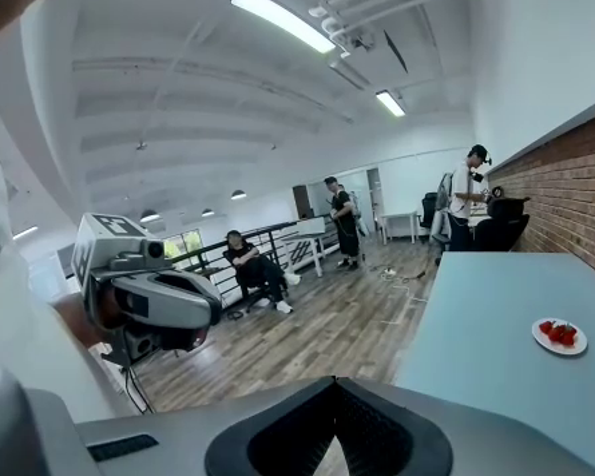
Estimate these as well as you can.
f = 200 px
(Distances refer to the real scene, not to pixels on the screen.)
Any idea how far the spot at (420, 202) is from the spot at (300, 157)? 3.68 m
How far is the spot at (282, 99) from where the picture was taken? 3.72 m
How much extra depth does the spot at (300, 157) have over the spot at (448, 367)? 5.81 m
How far from the spot at (317, 281) is the spot at (282, 99)? 3.49 m
Work out whether the spot at (317, 281) or the spot at (420, 202) is the more distant one. the spot at (420, 202)
What's the z-distance of the spot at (449, 165) from the camera? 3.76 m
What is the depth value of the spot at (404, 190)? 4.65 m
